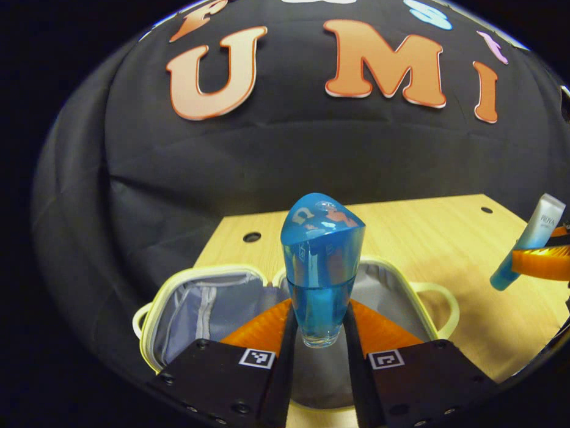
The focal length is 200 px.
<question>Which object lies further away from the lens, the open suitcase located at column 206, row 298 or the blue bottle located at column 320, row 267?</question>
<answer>The open suitcase is the more distant one.</answer>
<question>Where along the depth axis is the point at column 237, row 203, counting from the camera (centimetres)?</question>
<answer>66.8 cm, roughly.</answer>
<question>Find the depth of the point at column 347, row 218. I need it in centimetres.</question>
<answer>Its depth is about 7.9 cm.</answer>
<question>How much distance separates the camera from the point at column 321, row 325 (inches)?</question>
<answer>Roughly 4.2 in from the viewpoint.</answer>
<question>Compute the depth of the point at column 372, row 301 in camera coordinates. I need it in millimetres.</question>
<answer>Its depth is about 294 mm.</answer>
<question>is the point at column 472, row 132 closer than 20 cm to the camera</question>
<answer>No.</answer>
